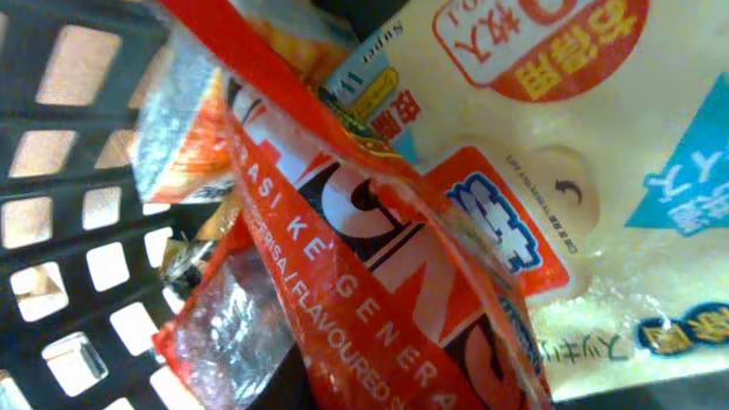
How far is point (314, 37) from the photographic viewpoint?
9.5cm

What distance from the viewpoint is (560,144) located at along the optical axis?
82 millimetres

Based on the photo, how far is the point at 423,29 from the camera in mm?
88

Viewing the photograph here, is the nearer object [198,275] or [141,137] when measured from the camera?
[141,137]

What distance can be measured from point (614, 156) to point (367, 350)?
0.209 ft

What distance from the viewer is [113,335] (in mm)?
147

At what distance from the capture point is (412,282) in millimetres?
63

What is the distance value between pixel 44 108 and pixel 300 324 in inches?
3.56

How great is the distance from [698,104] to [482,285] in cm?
5.2

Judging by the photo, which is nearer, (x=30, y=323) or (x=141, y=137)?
(x=141, y=137)

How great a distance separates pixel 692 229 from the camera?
7.4cm

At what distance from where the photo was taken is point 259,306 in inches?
4.00

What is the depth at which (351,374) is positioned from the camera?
0.199 ft

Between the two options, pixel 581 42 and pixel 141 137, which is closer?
pixel 581 42

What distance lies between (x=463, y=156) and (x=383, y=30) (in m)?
0.037

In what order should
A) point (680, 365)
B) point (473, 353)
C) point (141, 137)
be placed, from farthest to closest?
point (141, 137)
point (680, 365)
point (473, 353)

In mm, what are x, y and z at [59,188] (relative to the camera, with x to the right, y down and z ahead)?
(-100, -6, 122)

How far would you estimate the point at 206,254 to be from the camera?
5.47 inches

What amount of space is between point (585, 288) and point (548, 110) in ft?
0.141

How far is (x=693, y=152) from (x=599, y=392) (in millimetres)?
65

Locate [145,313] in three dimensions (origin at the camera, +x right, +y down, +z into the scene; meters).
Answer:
(-0.093, 0.046, 0.158)

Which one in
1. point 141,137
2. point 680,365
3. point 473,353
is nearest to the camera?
point 473,353

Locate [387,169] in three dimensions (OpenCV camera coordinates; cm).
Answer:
(0.4, -0.6, 6.8)
